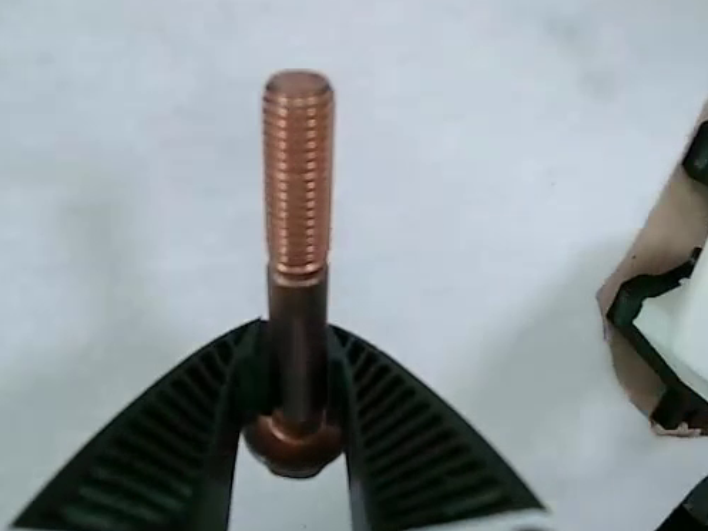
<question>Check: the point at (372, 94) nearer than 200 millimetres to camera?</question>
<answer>Yes.</answer>
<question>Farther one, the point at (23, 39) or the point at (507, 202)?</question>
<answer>The point at (507, 202) is further.</answer>
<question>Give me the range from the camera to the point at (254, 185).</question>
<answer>It's about 154 millimetres away.</answer>
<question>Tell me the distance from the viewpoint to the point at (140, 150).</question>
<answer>141 millimetres, roughly.</answer>
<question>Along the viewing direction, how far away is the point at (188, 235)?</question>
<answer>It's 153 millimetres away.</answer>
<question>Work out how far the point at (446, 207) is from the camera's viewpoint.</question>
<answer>About 177 millimetres.</answer>
